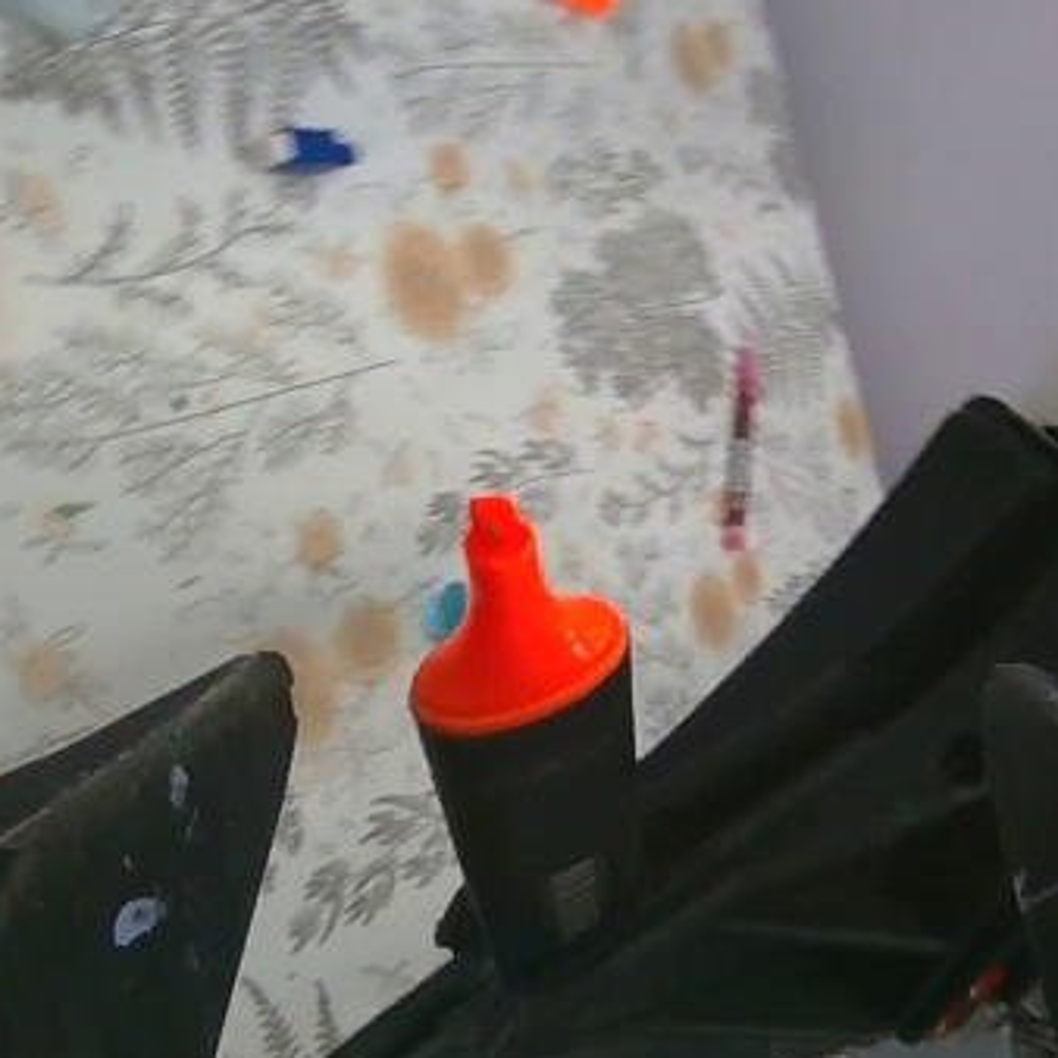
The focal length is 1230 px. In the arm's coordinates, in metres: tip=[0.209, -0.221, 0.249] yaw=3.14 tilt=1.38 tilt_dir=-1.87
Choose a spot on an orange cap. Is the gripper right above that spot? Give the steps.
Orange cap: at (527, 652)
Going straight down, the gripper lands at: (610, 689)
Error right in the image ≈ -0.017 m
Error up in the image ≈ 0.001 m
Image right, in the arm's axes = (cos(yaw), sin(yaw)) = (cos(3.14), sin(3.14)) = (-1.000, 0.002)
Image up, in the arm's axes = (-sin(yaw), cos(yaw)) = (-0.002, -1.000)
Move = error right · image right + error up · image up = -0.017 · (-1.000, 0.002) + 0.001 · (-0.002, -1.000) = (0.017, -0.001) m
Target = tip + move = (0.209, -0.221) + (0.017, -0.001) = (0.226, -0.222) m
Length of the move = √(0.017² + (-0.001)²) = 0.017 m
Lined up (within 0.02 m)? 0.017 < 0.02, so yes
